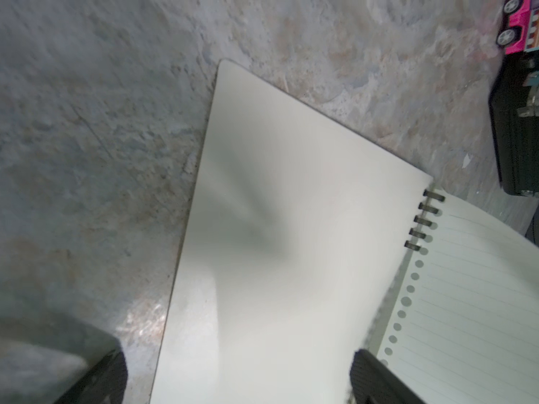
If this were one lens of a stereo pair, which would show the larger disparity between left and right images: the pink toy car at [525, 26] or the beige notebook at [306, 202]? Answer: the beige notebook
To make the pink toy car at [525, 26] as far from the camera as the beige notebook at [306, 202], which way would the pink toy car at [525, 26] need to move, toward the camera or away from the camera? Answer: toward the camera
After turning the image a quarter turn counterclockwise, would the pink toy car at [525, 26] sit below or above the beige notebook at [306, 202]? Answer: above
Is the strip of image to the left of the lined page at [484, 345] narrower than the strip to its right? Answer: no
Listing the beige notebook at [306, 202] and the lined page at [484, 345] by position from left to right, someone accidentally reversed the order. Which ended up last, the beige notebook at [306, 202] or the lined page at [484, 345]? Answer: the beige notebook
